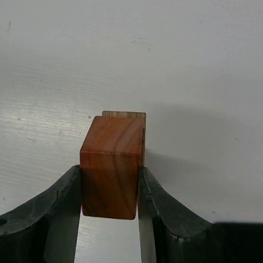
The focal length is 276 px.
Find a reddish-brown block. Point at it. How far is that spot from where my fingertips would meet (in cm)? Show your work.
Where the fingertips would meet: pixel (110, 173), depth ≈ 14.9 cm
Reddish-brown block: pixel (112, 165), depth ≈ 13.6 cm
Forward = object depth - fingertip depth = 13.6 - 14.9 = -1.3 cm
Right of the fingertips ≈ 0.2 cm
Down from the fingertips ≈ -0.5 cm
Total distance = √(forward² + right² + down²) = √((-1.3)² + 0.2² + (-0.5)²) = 1.4 cm
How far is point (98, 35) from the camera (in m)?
0.350
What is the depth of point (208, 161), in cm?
32.6
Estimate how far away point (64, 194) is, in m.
0.104
